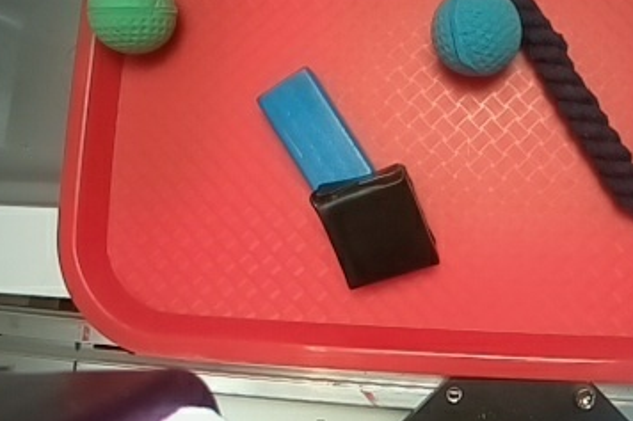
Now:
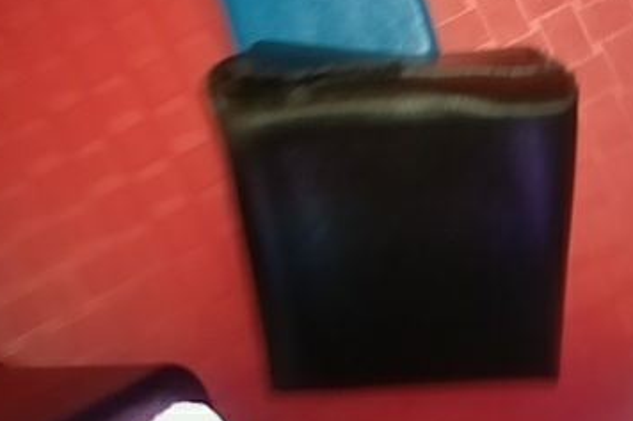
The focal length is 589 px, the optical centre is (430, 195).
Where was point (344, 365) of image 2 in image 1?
[367, 272]
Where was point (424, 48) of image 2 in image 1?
[368, 172]
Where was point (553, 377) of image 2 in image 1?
[438, 263]
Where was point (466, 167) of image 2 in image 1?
[382, 202]
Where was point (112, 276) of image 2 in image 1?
[285, 277]
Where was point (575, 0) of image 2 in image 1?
[419, 137]
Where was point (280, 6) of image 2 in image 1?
[321, 171]
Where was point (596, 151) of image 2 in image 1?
[441, 187]
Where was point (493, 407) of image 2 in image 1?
[431, 288]
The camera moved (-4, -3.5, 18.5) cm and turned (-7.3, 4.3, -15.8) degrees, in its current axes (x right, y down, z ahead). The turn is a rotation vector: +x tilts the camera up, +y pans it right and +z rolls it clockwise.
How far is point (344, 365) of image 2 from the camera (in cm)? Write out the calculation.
Same point in image 1: (367, 272)
Lens distortion: small
Without the rotation = (367, 272) rotated by (7.3, -4.3, 15.8) degrees = (314, 172)
Parallax in y = 172 - 365 = -193 px
Pixels from centre = 172 - 195 = -23 px
Depth = (focal length * move down - pixels from centre * move ahead) / parallax = (589 * (-3.5) - (-23) * 18.5) / (-193) = (-2061.5 - (-425.5)) / (-193) = -1636 / (-193) = 8.5 cm
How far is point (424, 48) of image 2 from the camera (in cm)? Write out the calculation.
Same point in image 1: (368, 172)
Lens distortion: small
Without the rotation = (368, 172) rotated by (7.3, -4.3, 15.8) degrees = (341, 74)
Parallax in x = 341 - 424 = -83 px
Pixels from centre = 341 - 430 = -89 px
Depth = (focal length * move right - pixels from centre * move ahead) / parallax = (589 * (-4) - (-89) * 18.5) / (-83) = (-2356 - (-1646.5)) / (-83) = -709.5 / (-83) = 8.5 cm
